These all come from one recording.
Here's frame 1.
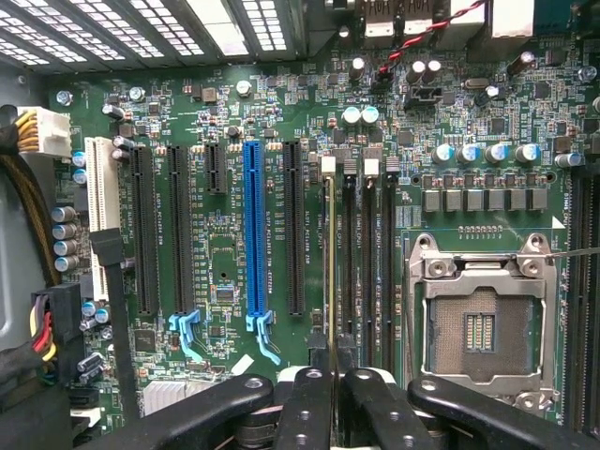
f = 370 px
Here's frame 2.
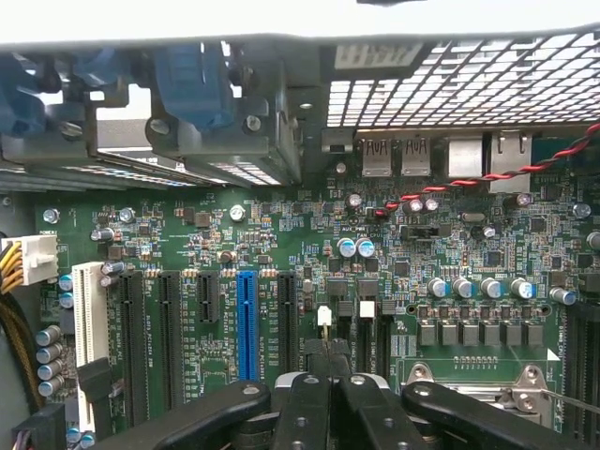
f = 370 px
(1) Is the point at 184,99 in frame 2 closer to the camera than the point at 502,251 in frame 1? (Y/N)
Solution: Y
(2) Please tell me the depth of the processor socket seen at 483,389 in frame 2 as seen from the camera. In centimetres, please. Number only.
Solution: 18.3
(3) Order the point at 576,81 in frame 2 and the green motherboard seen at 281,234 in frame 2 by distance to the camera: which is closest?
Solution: point at 576,81 in frame 2
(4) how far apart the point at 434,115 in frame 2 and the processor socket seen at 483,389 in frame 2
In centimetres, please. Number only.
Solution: 13.9
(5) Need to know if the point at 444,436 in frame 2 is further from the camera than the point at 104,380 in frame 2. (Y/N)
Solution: N
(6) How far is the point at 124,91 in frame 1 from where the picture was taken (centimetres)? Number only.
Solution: 19.9
